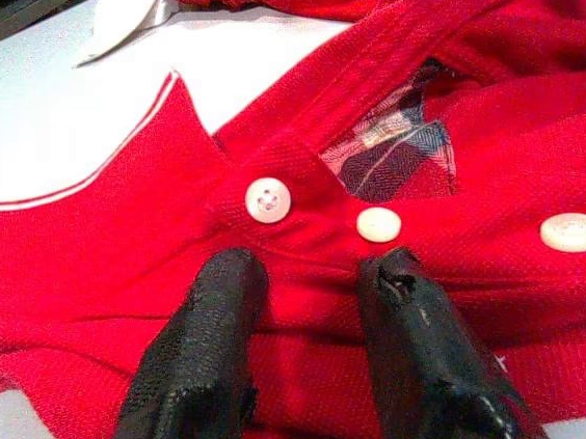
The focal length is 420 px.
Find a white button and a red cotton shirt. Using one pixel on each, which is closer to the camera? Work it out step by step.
White button: pixel (266, 197), depth ≈ 10.7 cm
Red cotton shirt: pixel (449, 112), depth ≈ 12.9 cm
Compare the depths: 10.7 < 12.9
Answer: white button
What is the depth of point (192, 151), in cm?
13.1
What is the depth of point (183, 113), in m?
0.14
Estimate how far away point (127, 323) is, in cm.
10.7
